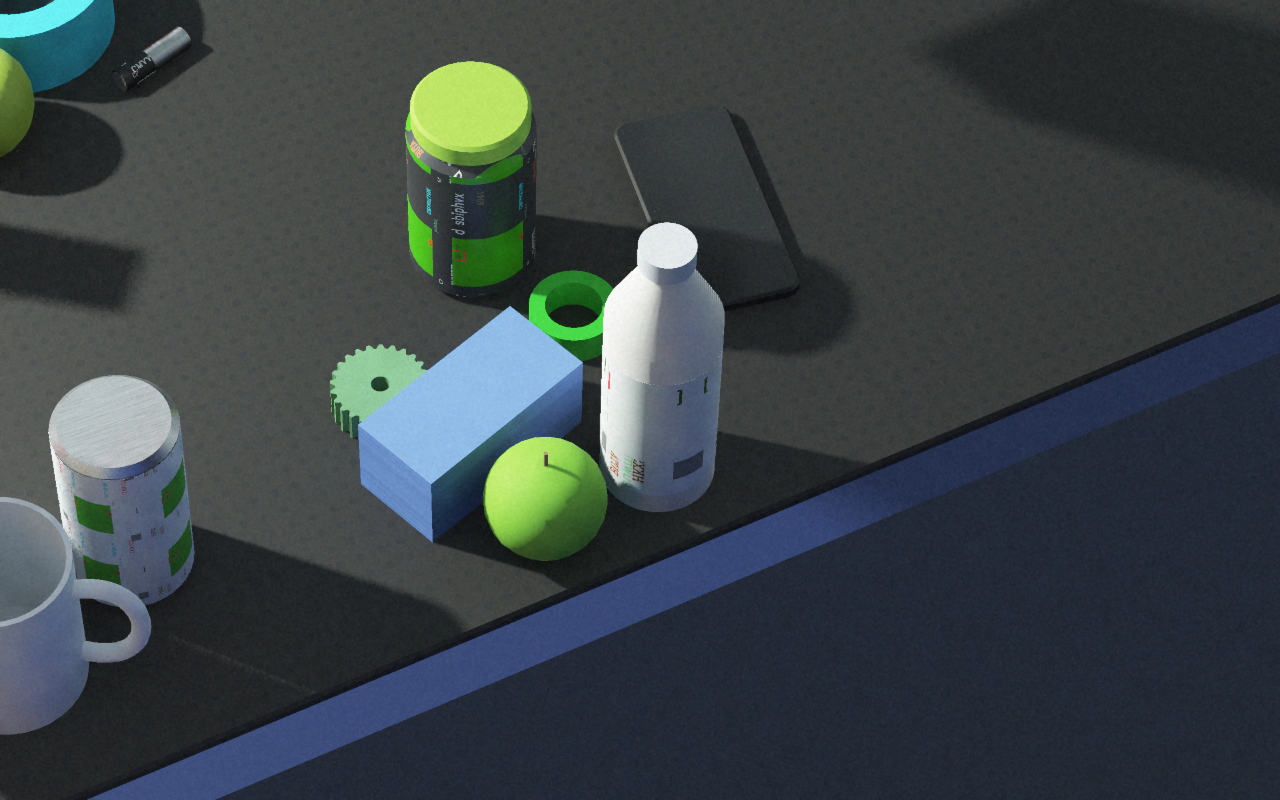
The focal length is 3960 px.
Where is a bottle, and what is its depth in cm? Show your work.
Position in the image: (661, 376)
Edges: (602, 363), (720, 370)
Apparent span = sqrt((720 - 602)^2 + (370 - 363)^2) = 118 px
Actual span ≈ 6.1 cm
Distance from the camera = focal length * actual span / apparent span = 3960 * 6.1 / 118 = 204.7 cm
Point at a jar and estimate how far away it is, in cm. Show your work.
Position in the image: (471, 179)
Edges: (407, 179), (535, 179)
Apparent span = 535 - 407 = 128 px
Actual span ≈ 6.9 cm
Distance from the camera = focal length * actual span / apparent span = 3960 * 6.9 / 128 = 213.5 cm
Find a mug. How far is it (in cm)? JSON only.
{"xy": [55, 628], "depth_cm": 197.4}
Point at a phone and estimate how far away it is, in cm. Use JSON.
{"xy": [710, 200], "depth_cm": 224.2}
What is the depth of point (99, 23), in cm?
228.9
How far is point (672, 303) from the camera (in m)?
2.001
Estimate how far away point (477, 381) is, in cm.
210.3
